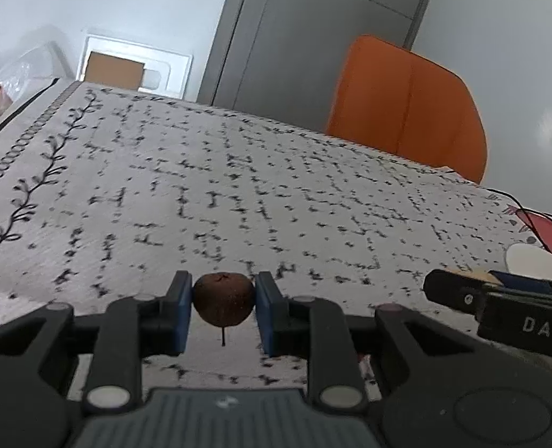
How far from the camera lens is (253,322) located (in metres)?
0.220

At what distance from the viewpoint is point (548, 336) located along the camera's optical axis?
128 millimetres

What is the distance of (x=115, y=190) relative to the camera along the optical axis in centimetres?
27.0

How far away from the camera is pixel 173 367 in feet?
0.581

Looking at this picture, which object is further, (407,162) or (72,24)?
(72,24)

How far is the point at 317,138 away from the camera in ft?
1.702

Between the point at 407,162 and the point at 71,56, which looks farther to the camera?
the point at 71,56

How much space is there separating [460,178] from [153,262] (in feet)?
1.818

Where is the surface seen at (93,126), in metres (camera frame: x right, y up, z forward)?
(-0.171, 0.091, 0.338)

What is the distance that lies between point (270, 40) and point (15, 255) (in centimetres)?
158.5

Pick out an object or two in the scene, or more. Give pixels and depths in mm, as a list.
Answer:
- small brown fruit (223,300): 133 mm
- tablecloth (230,178): 347 mm

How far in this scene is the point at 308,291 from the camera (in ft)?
0.846

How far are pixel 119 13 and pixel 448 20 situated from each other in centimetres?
138.6

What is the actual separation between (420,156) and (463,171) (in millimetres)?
115

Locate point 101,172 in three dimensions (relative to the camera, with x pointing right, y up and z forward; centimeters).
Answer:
(-13.3, 3.8, 28.3)

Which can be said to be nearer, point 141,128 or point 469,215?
point 141,128

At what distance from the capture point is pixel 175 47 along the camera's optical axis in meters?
1.503

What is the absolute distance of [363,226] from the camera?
351 millimetres
